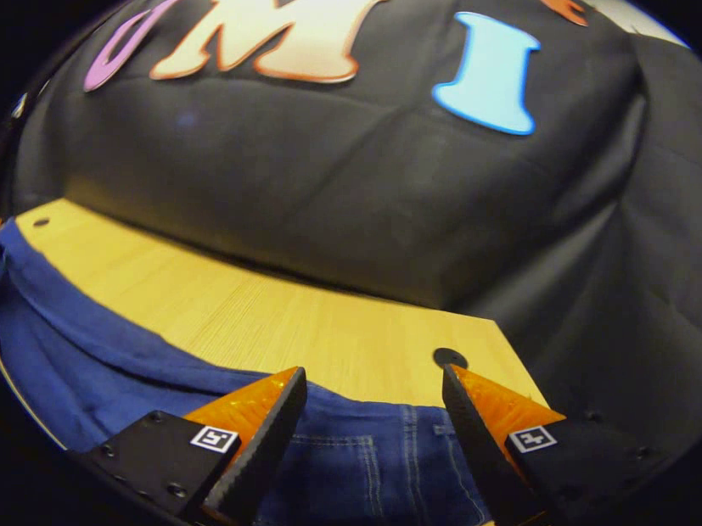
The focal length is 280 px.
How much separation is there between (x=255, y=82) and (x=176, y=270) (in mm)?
341

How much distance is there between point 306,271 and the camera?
1.443ft

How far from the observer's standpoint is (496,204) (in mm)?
393

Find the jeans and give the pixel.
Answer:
(89, 360)

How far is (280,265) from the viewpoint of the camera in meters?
0.435

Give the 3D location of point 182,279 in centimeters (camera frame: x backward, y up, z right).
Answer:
(-34.7, -2.9, -25.1)

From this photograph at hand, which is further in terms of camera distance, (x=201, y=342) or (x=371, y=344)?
(x=371, y=344)

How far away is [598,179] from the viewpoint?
1.235ft

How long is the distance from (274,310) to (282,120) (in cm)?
30.1

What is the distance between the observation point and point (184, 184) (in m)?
0.364

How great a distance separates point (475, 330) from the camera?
43.4 centimetres

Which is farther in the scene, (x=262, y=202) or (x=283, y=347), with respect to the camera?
(x=262, y=202)

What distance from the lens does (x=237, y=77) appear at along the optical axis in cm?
28.8

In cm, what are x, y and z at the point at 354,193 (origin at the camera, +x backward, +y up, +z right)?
(-37.9, 11.4, 0.4)

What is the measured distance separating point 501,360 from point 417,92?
0.484m

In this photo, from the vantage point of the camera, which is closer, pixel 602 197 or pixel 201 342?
pixel 201 342

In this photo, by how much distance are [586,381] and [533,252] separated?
0.438 meters

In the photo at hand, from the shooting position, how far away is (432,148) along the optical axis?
35.0cm
